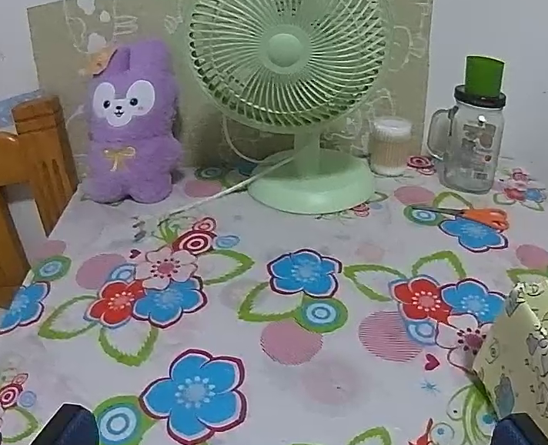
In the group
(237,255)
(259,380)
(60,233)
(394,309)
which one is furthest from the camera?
(60,233)

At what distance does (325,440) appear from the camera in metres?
0.308

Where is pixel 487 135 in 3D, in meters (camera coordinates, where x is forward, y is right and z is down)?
(0.584, 0.284, -0.122)

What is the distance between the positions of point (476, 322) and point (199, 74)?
0.382m

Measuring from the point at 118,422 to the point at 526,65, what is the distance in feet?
2.526

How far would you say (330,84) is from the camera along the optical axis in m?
0.470

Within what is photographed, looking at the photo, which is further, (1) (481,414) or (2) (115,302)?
(2) (115,302)

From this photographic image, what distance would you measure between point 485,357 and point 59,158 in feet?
2.040

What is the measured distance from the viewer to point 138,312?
1.432 feet

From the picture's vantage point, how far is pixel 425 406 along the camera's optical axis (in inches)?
12.90

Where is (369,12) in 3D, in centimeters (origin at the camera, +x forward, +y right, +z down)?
(43.3, 9.2, -21.1)

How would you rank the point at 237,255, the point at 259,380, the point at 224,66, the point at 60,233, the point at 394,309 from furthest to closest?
the point at 60,233 → the point at 237,255 → the point at 224,66 → the point at 394,309 → the point at 259,380

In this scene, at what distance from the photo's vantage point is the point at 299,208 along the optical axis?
0.588 m

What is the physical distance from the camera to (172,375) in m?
0.368

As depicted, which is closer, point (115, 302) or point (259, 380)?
point (259, 380)

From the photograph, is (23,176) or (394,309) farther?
(23,176)

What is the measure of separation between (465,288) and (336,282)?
13.2 cm

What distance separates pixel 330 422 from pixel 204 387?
10.4 centimetres

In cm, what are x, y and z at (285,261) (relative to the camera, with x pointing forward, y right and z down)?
(50.1, 1.2, 4.1)

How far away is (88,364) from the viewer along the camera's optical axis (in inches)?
14.94

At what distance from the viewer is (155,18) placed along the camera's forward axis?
0.616 m

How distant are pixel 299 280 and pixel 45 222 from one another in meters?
0.463

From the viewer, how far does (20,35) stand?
0.598 m
